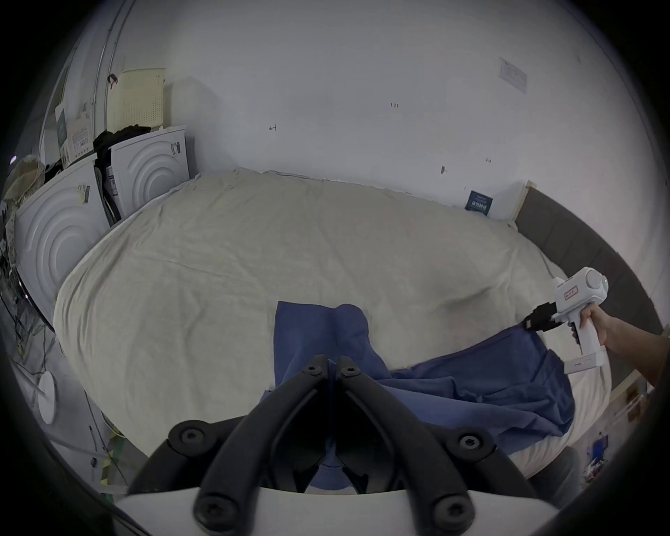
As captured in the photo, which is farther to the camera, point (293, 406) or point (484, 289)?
point (484, 289)

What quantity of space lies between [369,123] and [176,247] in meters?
1.001

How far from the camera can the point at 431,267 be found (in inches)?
17.49

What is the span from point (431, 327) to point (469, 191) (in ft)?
3.437

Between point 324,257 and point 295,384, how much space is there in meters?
0.353

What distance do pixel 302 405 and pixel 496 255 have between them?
0.752 metres

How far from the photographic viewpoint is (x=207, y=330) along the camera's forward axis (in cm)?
25.8

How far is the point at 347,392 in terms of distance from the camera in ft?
0.239

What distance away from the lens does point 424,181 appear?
38.40 inches

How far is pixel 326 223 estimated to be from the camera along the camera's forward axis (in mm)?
544

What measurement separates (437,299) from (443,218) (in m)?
0.518

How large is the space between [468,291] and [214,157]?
59.18 inches

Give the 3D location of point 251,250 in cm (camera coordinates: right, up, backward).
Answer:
(-18.5, 4.2, -41.5)

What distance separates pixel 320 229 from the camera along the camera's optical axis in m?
0.511

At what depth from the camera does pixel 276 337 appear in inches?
10.64

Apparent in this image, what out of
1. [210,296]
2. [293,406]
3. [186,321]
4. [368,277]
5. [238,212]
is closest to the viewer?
[293,406]

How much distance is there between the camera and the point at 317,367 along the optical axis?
0.299 ft

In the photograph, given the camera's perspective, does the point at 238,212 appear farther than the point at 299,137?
No

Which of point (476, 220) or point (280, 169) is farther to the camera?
point (280, 169)

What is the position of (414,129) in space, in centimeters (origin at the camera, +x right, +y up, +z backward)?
(40.9, 71.9, -81.2)

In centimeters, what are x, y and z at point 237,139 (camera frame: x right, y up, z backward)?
(-59.8, 78.9, -95.1)

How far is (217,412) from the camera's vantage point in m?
0.174

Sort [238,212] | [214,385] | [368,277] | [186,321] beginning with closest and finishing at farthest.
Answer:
[214,385] < [186,321] < [368,277] < [238,212]
